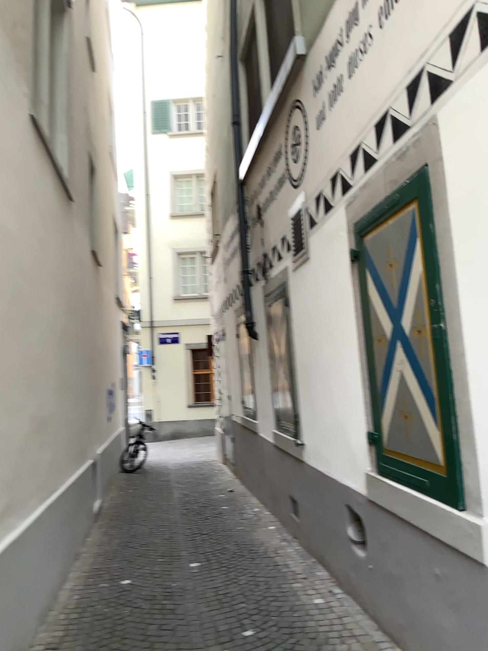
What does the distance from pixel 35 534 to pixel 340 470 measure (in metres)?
2.11

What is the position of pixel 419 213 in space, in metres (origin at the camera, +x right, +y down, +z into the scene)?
(0.79, -0.50, 2.47)

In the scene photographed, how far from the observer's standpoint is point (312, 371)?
4398 mm

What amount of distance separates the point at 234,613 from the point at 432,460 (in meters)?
1.98

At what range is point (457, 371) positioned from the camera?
2.24 metres

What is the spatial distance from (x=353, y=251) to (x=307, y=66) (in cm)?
172

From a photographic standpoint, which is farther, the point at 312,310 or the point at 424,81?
the point at 312,310

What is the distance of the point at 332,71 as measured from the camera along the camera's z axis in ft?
11.6

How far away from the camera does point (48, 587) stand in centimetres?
383

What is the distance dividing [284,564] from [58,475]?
6.56 feet

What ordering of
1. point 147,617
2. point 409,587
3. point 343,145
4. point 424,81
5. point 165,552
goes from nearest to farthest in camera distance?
point 424,81, point 409,587, point 343,145, point 147,617, point 165,552

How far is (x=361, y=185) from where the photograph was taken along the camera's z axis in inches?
125

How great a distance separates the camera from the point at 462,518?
2.23 meters

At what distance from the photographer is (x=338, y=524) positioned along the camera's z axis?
3.92 meters

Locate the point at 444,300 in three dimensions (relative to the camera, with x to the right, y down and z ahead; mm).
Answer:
(847, -100, 2299)

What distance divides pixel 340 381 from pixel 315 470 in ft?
3.56

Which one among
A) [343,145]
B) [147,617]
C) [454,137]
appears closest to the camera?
[454,137]

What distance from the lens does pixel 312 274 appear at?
423cm

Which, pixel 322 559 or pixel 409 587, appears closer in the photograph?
pixel 409 587

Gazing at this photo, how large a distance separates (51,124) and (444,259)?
3.69 m

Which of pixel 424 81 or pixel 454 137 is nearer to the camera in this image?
pixel 454 137

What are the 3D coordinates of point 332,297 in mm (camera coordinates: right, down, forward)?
(626, -185, 3859)

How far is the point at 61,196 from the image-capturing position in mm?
4965
